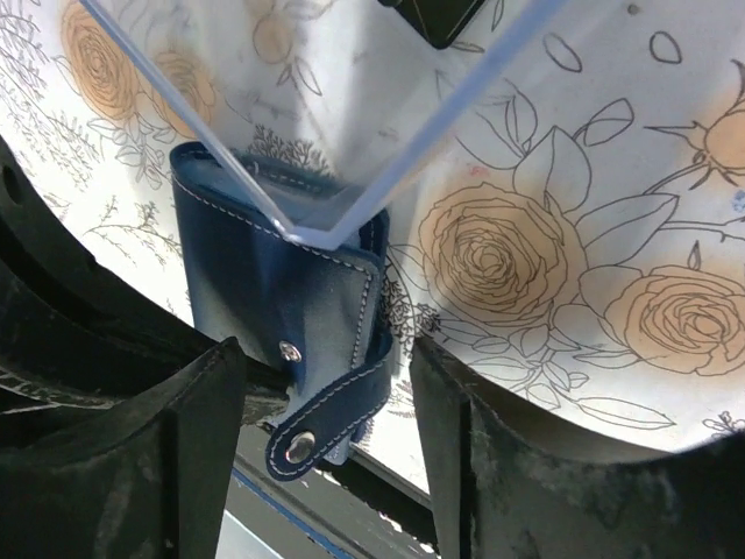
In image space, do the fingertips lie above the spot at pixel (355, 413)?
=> Yep.
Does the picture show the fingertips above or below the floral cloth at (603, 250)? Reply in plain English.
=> The fingertips appear below the floral cloth at (603, 250) in the picture.
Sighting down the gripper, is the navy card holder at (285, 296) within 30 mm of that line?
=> yep
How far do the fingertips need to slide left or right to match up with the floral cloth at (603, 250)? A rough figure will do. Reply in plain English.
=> With respect to the gripper tips, the lateral displacement of the floral cloth at (603, 250) is 6 cm to the right.
